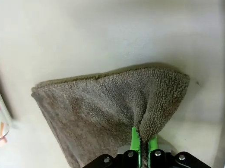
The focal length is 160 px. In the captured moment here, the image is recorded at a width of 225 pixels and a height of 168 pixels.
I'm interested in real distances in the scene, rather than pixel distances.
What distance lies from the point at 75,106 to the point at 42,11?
105 millimetres

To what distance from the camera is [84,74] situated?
0.492 ft

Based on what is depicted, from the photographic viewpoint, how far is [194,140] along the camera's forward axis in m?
0.14

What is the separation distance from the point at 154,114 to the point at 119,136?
0.175 feet

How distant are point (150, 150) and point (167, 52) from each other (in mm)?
78

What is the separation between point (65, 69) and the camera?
15.3 centimetres

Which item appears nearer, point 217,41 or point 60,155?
point 217,41

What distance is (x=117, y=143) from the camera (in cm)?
16.4

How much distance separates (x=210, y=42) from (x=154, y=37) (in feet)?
0.16

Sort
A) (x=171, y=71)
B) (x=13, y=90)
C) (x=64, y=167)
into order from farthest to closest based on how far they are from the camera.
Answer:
(x=64, y=167) → (x=13, y=90) → (x=171, y=71)

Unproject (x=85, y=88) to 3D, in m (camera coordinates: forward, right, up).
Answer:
(0.147, -0.026, -0.004)

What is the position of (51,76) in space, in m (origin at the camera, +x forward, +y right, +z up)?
(0.162, -0.066, 0.009)

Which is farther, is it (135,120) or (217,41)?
(135,120)

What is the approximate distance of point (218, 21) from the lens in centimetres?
10.0

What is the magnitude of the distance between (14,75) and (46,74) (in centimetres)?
5.6

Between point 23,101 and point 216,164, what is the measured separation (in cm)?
26.4

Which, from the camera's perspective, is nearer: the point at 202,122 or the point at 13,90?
the point at 202,122

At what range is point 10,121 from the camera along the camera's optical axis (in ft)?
0.63

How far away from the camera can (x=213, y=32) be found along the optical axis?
0.345 feet

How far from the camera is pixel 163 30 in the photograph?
117 millimetres

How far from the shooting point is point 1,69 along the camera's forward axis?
0.18 metres

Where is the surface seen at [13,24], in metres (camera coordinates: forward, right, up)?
(0.151, -0.116, 0.072)

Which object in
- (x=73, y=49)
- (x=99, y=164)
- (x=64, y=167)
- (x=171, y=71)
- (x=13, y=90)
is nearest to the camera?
(x=99, y=164)
